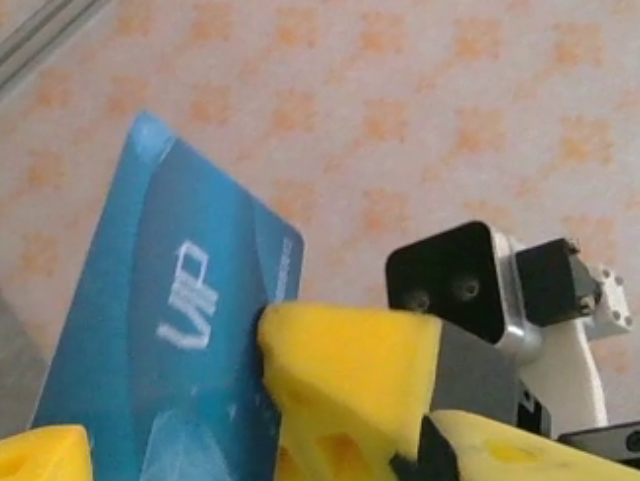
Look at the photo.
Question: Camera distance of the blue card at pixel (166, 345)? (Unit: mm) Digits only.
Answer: 139

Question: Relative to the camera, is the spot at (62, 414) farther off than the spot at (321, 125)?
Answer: no

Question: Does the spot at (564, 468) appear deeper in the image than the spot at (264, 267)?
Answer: no

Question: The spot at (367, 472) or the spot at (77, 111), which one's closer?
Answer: spot at (367, 472)

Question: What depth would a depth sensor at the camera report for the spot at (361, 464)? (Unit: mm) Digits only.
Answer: 159

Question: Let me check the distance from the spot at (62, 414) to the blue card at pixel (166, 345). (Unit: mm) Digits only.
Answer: 25

